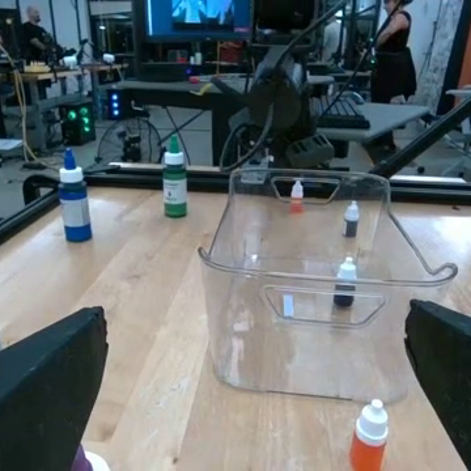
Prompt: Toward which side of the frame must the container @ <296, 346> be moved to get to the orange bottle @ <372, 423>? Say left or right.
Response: right

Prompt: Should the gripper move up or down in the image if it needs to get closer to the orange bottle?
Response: down

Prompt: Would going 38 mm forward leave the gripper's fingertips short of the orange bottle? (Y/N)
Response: Y

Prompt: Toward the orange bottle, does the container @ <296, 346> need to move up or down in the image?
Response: down

